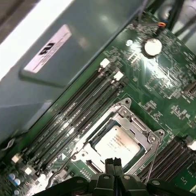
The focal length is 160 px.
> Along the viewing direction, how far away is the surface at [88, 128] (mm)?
approximately 195 millimetres
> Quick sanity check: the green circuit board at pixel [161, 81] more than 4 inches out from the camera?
yes
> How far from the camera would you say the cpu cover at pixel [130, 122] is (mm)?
approximately 189 millimetres
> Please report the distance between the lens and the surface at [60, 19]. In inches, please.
approximately 2.8 inches
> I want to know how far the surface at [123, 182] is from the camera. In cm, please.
approximately 10.0 centimetres
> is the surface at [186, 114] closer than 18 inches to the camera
yes
